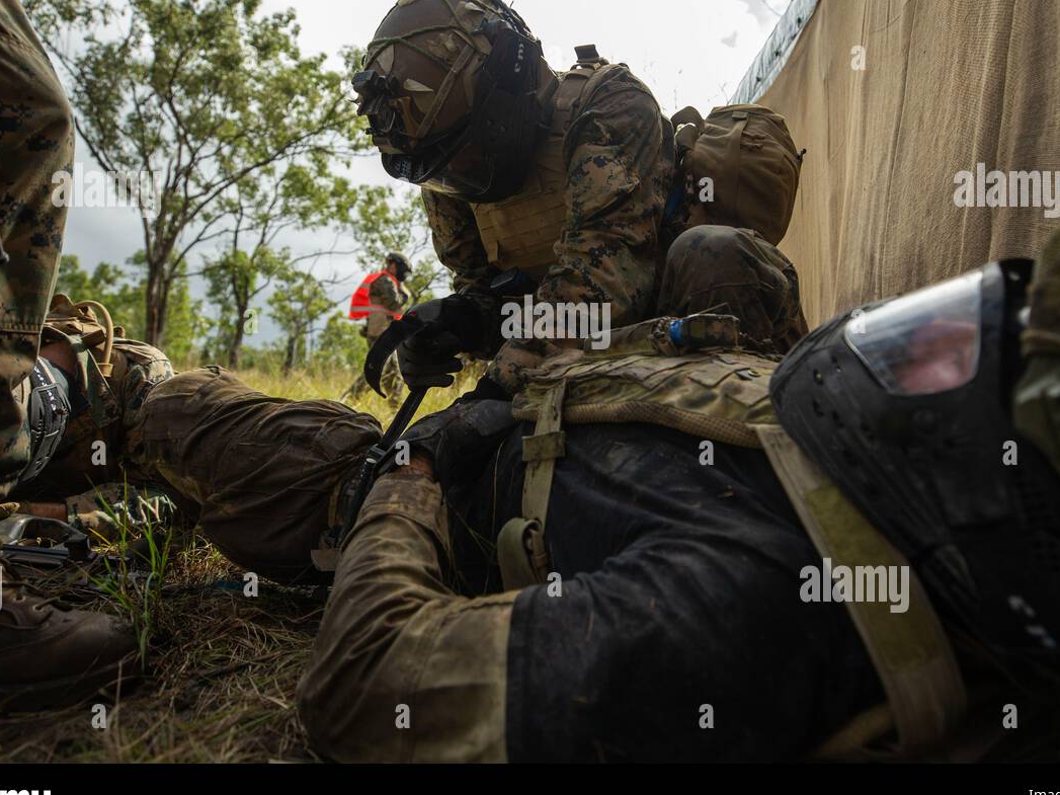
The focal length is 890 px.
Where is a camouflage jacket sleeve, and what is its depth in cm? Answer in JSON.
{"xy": [606, 215], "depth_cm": 116.7}
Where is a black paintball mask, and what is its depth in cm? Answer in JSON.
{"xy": [952, 458], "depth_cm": 54.4}
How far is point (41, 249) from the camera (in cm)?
77.2
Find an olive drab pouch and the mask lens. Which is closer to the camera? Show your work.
Olive drab pouch: pixel (735, 169), depth ≈ 125.8 cm
Mask lens: pixel (922, 337), depth ≈ 57.3 cm
Depths: 57.3 < 125.8
Answer: mask lens
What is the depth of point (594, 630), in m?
0.599
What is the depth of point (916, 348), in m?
0.573
